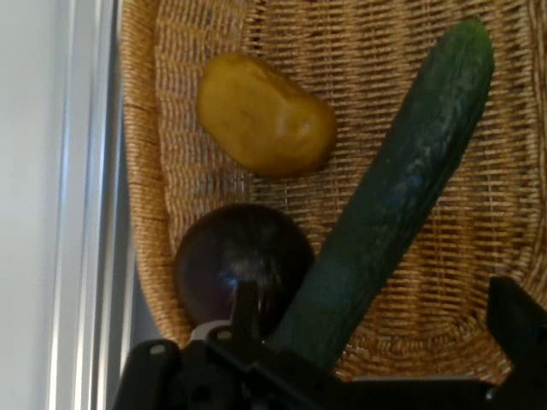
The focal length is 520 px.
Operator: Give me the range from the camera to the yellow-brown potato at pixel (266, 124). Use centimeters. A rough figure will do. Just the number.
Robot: 29
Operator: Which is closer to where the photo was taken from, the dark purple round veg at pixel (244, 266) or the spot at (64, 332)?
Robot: dark purple round veg at pixel (244, 266)
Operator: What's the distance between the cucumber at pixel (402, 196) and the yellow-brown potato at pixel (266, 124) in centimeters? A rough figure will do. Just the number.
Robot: 9
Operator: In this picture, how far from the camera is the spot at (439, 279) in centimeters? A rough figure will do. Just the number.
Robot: 30
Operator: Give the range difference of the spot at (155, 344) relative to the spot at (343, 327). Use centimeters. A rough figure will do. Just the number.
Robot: -12
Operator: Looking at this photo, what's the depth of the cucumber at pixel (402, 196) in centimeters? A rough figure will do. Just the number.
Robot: 25
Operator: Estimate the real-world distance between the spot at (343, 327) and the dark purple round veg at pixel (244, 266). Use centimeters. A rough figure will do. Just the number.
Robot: 6
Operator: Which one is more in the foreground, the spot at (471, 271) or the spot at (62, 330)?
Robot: spot at (471, 271)
